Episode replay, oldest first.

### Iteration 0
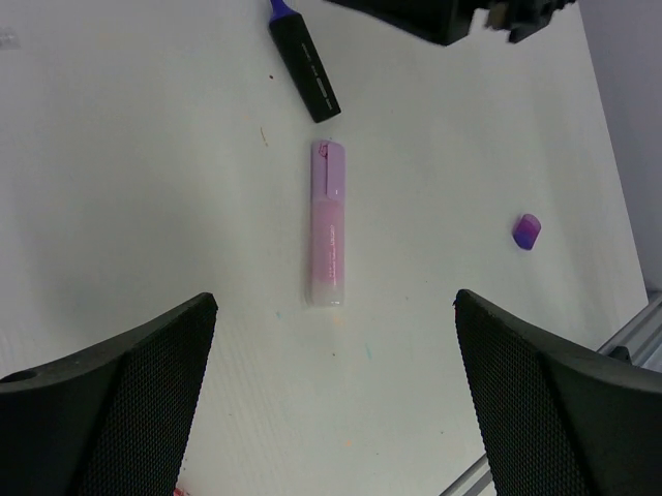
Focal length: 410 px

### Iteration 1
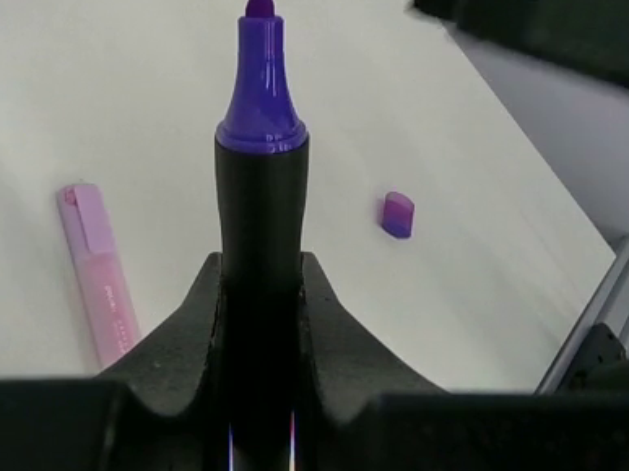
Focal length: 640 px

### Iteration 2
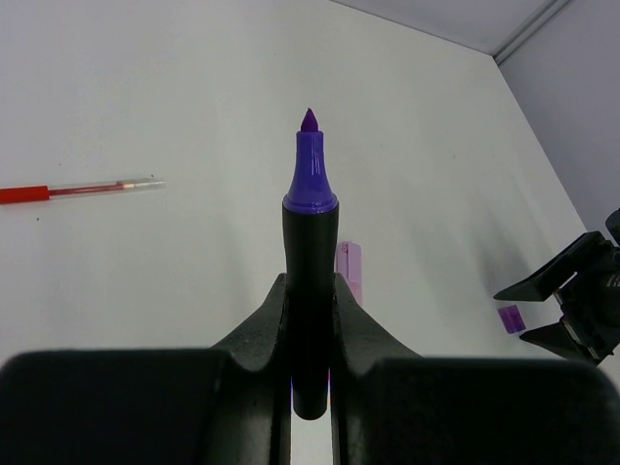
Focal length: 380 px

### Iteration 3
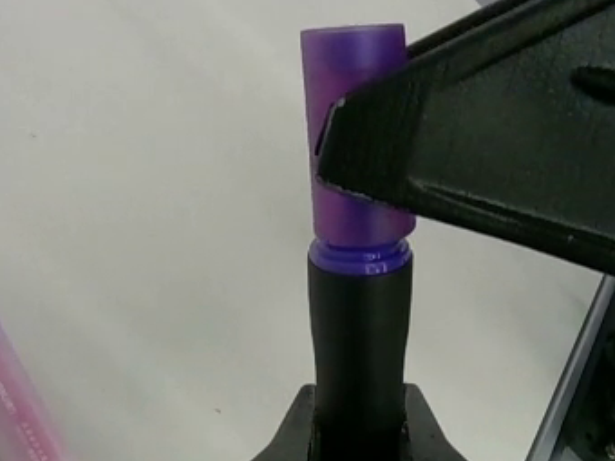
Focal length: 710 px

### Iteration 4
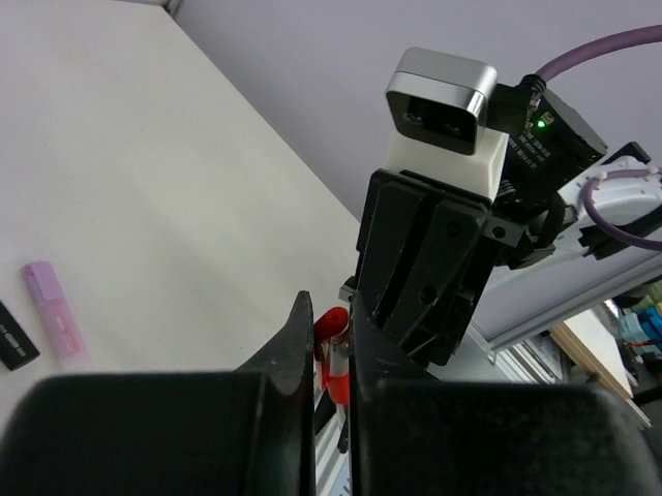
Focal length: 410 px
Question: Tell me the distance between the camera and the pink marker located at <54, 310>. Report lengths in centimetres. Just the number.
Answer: 36.6

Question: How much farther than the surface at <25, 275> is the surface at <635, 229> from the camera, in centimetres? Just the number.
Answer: 6.9

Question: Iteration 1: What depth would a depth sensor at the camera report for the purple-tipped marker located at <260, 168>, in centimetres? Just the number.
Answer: 10.6

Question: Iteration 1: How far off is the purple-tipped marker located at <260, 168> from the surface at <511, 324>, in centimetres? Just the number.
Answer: 48.2

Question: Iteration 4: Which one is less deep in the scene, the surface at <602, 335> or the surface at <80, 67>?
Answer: surface at <80, 67>

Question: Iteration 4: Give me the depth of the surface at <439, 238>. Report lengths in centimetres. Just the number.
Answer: 18.6

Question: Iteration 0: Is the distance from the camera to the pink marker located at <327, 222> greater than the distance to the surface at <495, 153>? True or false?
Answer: false

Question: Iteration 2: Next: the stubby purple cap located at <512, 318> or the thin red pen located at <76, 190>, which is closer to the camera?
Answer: thin red pen

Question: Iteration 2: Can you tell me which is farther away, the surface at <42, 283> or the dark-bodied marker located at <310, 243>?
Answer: surface at <42, 283>

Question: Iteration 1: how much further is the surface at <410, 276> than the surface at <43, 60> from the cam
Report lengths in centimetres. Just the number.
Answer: 12.1

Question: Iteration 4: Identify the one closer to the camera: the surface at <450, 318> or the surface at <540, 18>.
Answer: surface at <450, 318>

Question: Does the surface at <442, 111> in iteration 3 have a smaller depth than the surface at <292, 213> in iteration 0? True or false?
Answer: true

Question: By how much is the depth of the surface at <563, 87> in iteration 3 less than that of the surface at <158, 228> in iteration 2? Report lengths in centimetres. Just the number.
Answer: 21.8

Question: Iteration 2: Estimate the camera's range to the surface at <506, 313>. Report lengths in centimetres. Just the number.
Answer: 45.8

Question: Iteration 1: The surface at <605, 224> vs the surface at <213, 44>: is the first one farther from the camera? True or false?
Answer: true

